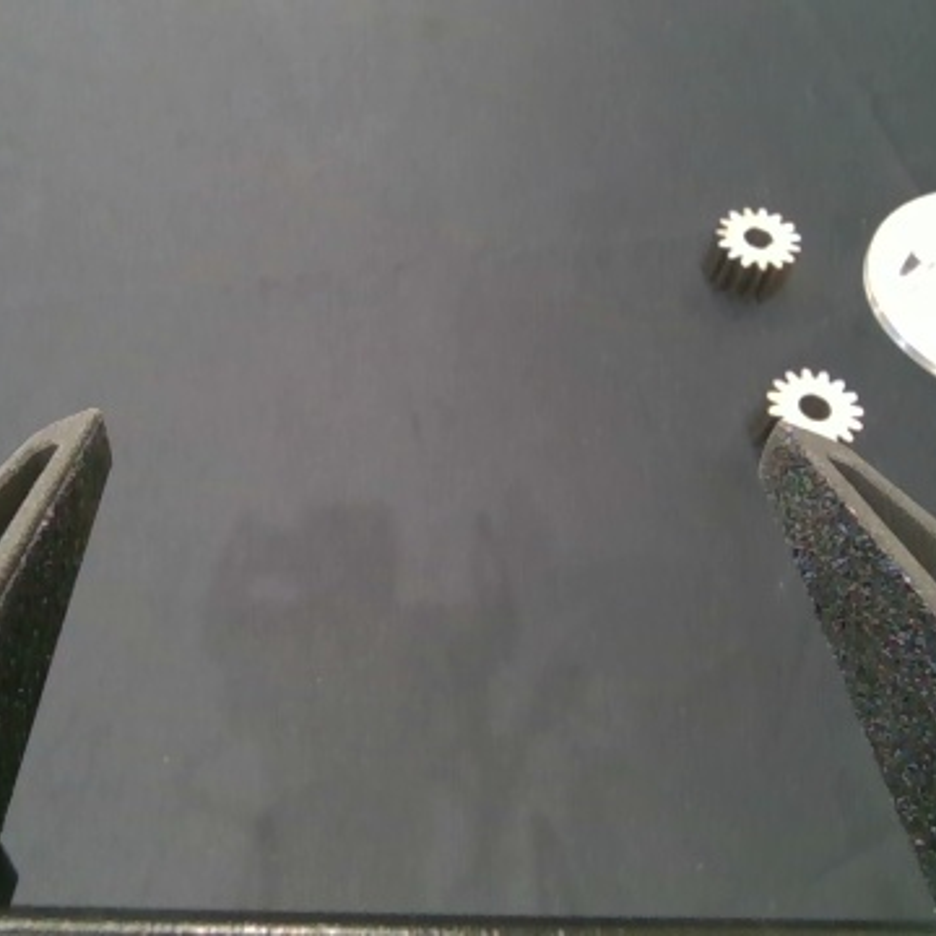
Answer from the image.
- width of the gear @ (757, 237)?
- About 4.0 centimetres
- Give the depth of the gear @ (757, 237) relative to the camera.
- About 43.3 centimetres
